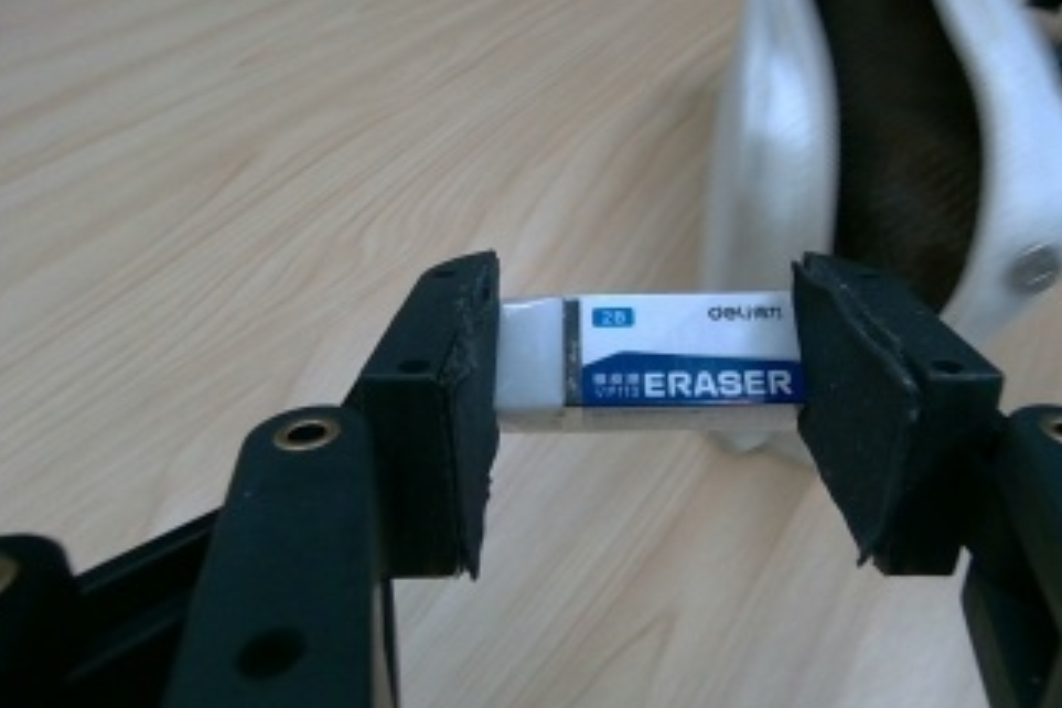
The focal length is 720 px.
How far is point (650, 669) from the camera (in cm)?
16.6
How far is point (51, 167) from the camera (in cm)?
27.7
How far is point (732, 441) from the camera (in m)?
0.208
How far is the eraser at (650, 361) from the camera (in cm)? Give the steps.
Actual span ≈ 1.9 cm
Opposite edges: (650, 296), (650, 428)
Span in the image = 428 − 296 = 132 px
Depth = focal length × actual span ÷ span in the image = 720 × 1.9 ÷ 132 = 10.4 cm
